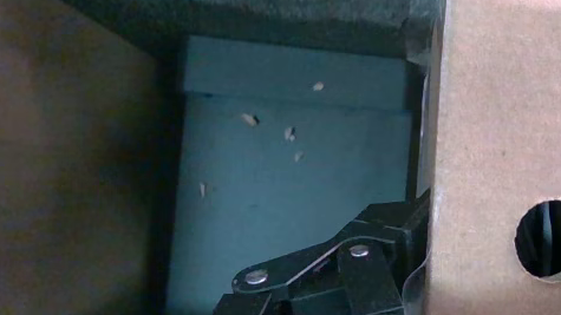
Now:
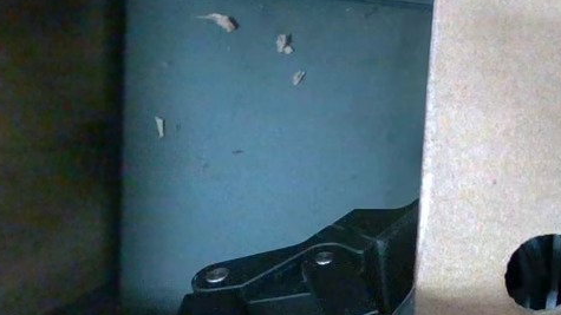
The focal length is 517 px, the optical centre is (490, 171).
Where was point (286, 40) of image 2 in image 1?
[291, 131]
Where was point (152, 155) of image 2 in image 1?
[196, 208]
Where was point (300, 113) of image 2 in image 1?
[299, 180]
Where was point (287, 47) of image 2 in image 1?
[292, 136]
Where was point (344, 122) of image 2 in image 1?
[328, 186]
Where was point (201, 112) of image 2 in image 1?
[231, 180]
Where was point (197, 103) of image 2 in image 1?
[229, 173]
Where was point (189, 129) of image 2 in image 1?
[222, 191]
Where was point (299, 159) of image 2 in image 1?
[296, 211]
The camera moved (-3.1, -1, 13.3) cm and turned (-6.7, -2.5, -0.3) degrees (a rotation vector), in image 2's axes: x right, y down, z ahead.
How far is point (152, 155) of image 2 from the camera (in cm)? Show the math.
Same point in image 1: (196, 208)
Lens distortion: small
Without the rotation = (196, 208) rotated by (6.7, 2.5, 0.3) degrees = (225, 146)
Parallax in x = 225 - 152 = 73 px
Pixels from centre = 225 - 490 = -265 px
Depth = (focal length · move right - pixels from centre · move ahead) / parallax = (517 · (-3.1) - (-265) · 13.3) / 73 = (-1602.7 - (-3524.5)) / 73 = 1921.8 / 73 = 26.3 cm
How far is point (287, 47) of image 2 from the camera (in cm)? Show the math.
Same point in image 1: (292, 136)
Lens distortion: small
Without the rotation = (292, 136) rotated by (6.7, 2.5, 0.3) degrees = (315, 75)
Parallax in x = 315 - 287 = 28 px
Pixels from centre = 315 - 490 = -175 px
Depth = (focal length · move right - pixels from centre · move ahead) / parallax = (517 · (-3.1) - (-175) · 13.3) / 28 = (-1602.7 - (-2327.5)) / 28 = 724.8 / 28 = 25.9 cm
